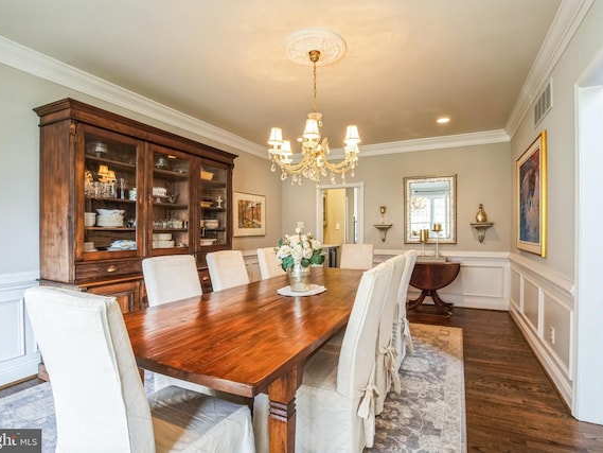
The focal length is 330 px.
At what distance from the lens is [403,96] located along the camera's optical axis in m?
3.32

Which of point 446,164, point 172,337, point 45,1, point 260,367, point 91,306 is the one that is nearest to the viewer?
point 91,306

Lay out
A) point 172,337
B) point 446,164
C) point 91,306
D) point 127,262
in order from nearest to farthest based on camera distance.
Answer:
point 91,306
point 172,337
point 127,262
point 446,164

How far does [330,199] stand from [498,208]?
329 cm

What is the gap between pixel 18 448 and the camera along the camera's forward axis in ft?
5.90

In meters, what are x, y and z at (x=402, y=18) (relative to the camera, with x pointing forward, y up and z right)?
(2.12, 1.35, 0.66)

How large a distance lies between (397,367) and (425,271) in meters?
2.17

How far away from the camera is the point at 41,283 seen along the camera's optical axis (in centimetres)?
270

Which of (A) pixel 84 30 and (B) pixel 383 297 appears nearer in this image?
(B) pixel 383 297

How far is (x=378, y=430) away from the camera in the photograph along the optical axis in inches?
74.1

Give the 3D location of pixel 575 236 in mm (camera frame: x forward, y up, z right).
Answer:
(2011, -60, 1714)

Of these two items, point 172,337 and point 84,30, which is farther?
point 84,30

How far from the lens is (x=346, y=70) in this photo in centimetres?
279

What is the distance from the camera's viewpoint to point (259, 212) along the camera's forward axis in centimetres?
542

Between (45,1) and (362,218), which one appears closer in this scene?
(45,1)

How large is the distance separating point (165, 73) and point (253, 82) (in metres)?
0.77

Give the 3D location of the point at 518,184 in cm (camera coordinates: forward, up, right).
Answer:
(383, 50, 257)

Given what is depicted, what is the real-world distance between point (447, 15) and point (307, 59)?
1.02 meters

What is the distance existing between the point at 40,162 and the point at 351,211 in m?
5.32

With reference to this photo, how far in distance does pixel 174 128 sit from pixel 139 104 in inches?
20.8

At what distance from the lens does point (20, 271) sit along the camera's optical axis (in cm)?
263

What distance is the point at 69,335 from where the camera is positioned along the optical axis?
38.2 inches

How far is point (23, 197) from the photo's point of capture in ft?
8.72
